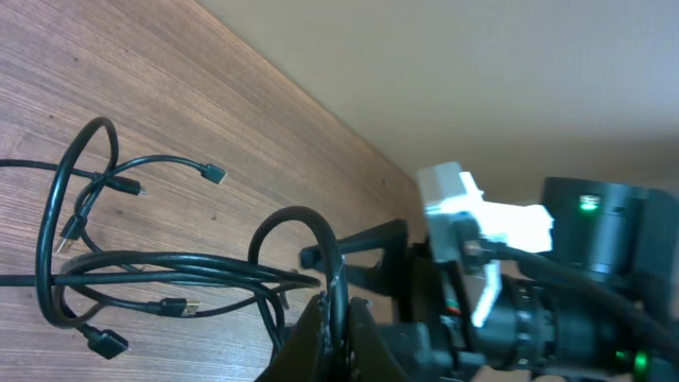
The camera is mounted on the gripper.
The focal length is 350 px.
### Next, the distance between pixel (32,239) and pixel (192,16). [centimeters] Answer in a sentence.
A string stretched from pixel (32,239) to pixel (192,16) would measure 35.1 centimetres.

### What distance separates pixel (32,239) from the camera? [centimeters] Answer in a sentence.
The depth of pixel (32,239) is 30.9 centimetres.

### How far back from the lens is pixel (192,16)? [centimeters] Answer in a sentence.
The estimated depth of pixel (192,16) from the camera is 48.8 centimetres.

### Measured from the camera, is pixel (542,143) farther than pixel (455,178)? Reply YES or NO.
YES

